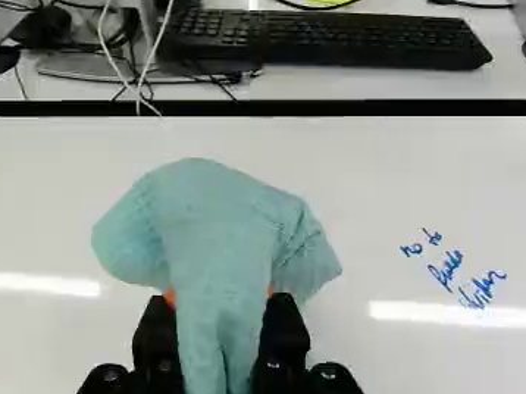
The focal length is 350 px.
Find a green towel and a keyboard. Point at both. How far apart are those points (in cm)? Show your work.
Green towel: pixel (218, 219), depth: about 15.3 cm
Keyboard: pixel (329, 38), depth: about 46.7 cm
Gap across the image: about 28.7 cm
Depth gap = 46.7 - 15.3 = 31.4 cm
Distance = sqrt(gap across the image^2 + depth gap^2) = sqrt(28.7^2 + 31.4^2) = 42.5 cm
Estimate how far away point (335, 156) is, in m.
0.40
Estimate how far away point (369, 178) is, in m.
0.38
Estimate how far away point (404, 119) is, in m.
0.42
